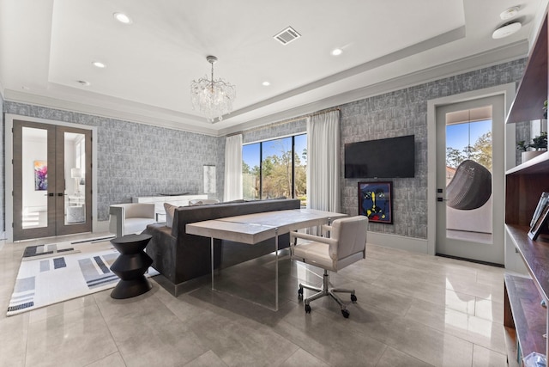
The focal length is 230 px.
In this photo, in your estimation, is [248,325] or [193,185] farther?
[193,185]

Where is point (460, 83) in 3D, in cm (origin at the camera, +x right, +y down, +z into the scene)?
(275, -147, 347)

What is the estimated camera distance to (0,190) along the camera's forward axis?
168 inches

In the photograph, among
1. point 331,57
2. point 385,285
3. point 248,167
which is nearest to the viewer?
point 385,285

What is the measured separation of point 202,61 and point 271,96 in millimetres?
1877

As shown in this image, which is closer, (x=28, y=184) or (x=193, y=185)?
(x=28, y=184)

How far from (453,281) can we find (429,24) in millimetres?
3054

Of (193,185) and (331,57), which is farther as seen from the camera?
(193,185)

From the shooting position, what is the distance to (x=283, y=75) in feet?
13.6

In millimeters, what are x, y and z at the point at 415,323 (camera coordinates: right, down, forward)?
(1181, 1170, 1964)

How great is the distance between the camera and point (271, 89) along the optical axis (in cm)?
480

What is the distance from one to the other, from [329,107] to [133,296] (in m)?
4.60

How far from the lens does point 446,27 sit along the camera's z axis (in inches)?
113

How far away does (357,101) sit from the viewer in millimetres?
4562

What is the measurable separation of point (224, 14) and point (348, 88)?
268 centimetres

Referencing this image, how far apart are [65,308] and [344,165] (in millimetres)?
4474

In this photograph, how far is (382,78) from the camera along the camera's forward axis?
3.97 meters

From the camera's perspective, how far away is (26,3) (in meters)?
2.32

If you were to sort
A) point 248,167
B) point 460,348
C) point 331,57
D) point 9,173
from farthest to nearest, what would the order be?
point 248,167 → point 9,173 → point 331,57 → point 460,348

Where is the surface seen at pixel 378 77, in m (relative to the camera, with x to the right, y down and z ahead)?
(1.75, -1.77, 3.95)

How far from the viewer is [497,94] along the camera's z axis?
322cm

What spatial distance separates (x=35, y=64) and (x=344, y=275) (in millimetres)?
5306

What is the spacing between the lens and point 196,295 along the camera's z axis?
2.47 m
